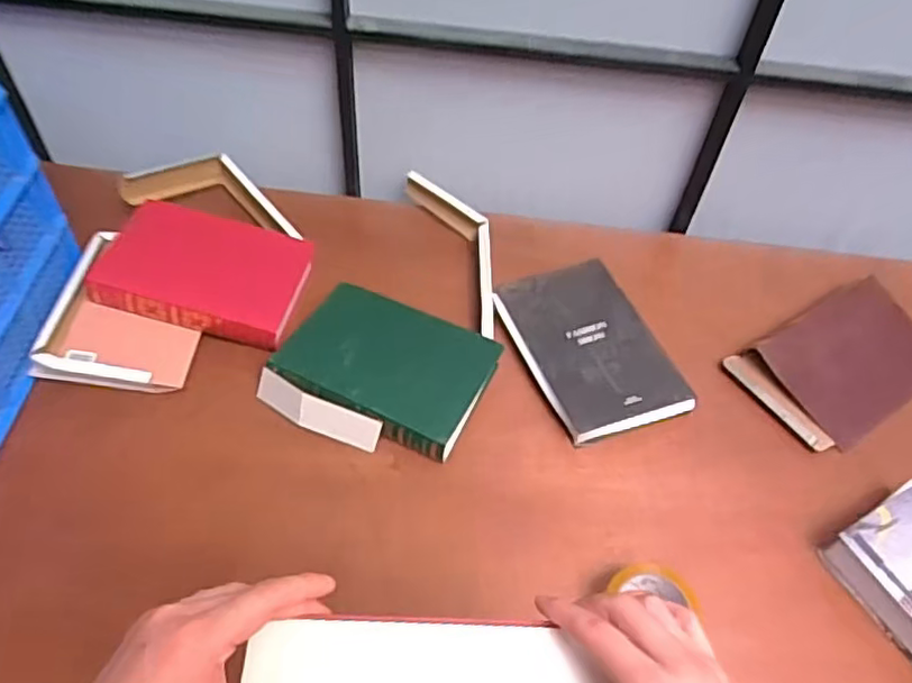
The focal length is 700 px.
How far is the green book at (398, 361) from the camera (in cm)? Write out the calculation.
Endpoints: (295, 330), (475, 406)
Real size ≈ 27.0 cm
Size in pixels = sqrt((475 - 295)^2 + (406 - 330)^2) = 195 px
Depth = focal length * real size / size in pixels = 700 * 27.0 / 195 = 96.9 cm
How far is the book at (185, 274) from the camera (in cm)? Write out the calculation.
Endpoints: (102, 252), (295, 304)
Real size ≈ 29.6 cm
Size in pixels = sqrt((295 - 102)^2 + (304 - 252)^2) = 200 px
Depth = focal length * real size / size in pixels = 700 * 29.6 / 200 = 103.6 cm
